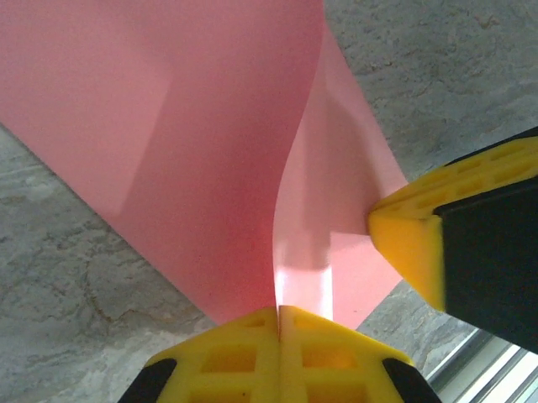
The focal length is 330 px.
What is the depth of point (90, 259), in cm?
9.4
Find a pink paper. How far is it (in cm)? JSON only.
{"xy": [163, 107], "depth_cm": 9.6}
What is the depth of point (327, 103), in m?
0.117
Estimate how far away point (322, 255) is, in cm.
12.7
